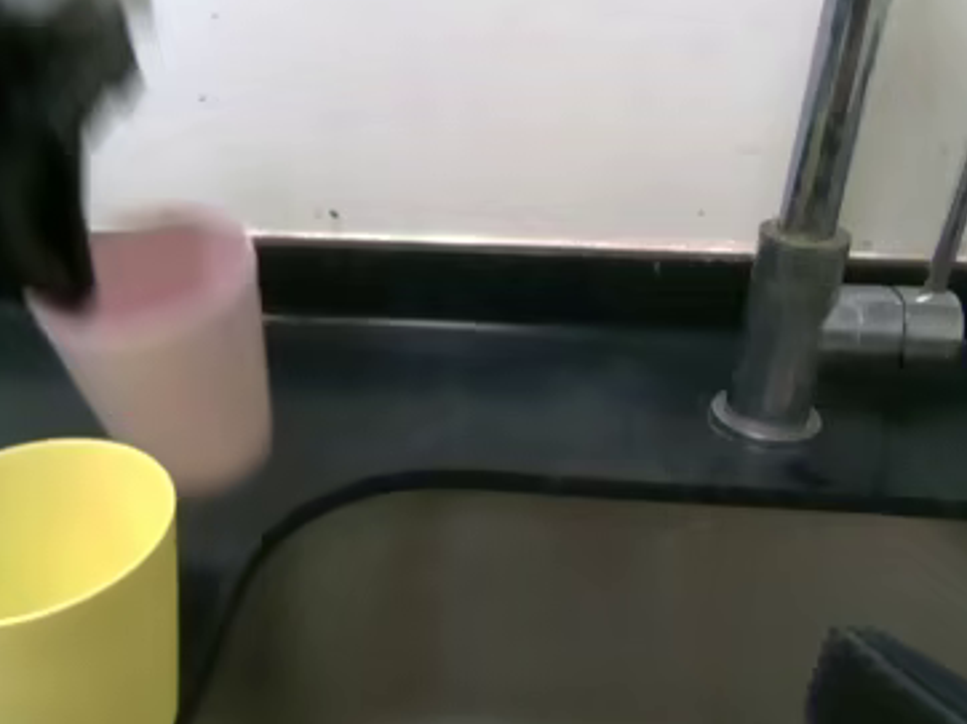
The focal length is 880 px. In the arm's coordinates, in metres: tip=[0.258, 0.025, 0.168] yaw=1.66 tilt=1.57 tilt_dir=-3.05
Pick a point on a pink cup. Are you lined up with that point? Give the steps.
Pink cup: at (177, 351)
Where the gripper would land, going straight down: below the image
Gap right in the image ≈ -0.078 m
Gap up in the image ≈ 0.194 m
Image right, in the arm's axes = (cos(yaw), sin(yaw)) = (cos(1.66), sin(1.66)) = (-0.089, 0.996)
Image up, in the arm's axes = (-sin(yaw), cos(yaw)) = (-0.996, -0.089)
Move = gap right × image right + gap up × image up = -0.078 × (-0.089, 0.996) + 0.194 × (-0.996, -0.089) = (-0.186, -0.095) m
Goal = tip + move = (0.258, 0.025) + (-0.186, -0.095) = (0.072, -0.070) m
Length of the move = √((-0.186)² + (-0.095)²) = 0.209 m
Lined up (within 0.02 m)? 0.209 ≥ 0.02, so no
